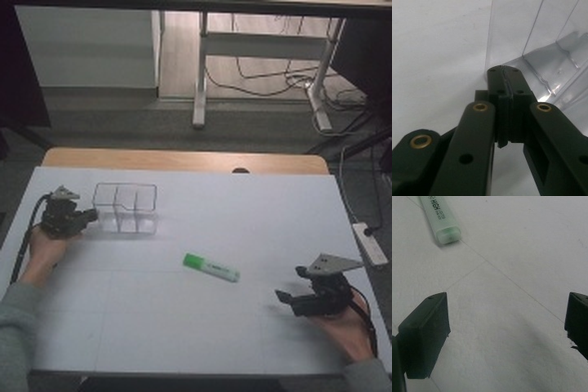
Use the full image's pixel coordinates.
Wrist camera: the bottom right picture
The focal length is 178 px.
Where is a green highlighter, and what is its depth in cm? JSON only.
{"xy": [440, 217], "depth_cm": 17.4}
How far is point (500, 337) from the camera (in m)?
0.13
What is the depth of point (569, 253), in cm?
17.3
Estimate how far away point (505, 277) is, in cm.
15.7
